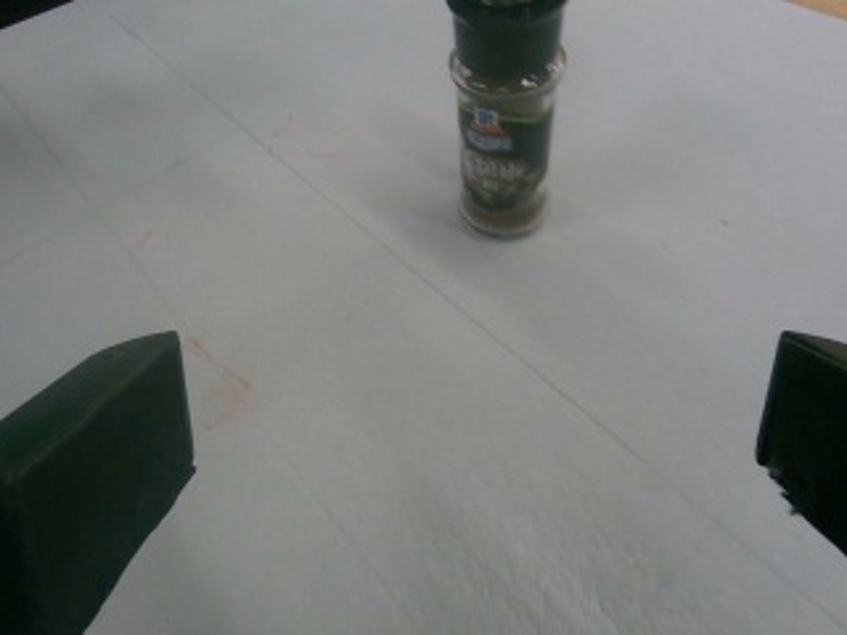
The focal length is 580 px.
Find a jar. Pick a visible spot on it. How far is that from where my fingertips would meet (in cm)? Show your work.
Where the fingertips would meet: pixel (465, 350), depth ≈ 11.2 cm
Jar: pixel (504, 130), depth ≈ 21.4 cm
Forward = object depth − fingertip depth = 21.4 − 11.2 = 10.2 cm
Right of the fingertips ≈ 2.3 cm
Down from the fingertips ≈ -7.6 cm
Total distance = √(forward² + right² + down²) = √(10.2² + 2.3² + (-7.6)²) = 12.9 cm
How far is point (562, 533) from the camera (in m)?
0.187
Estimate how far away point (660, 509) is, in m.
0.188
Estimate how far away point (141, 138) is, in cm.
33.5
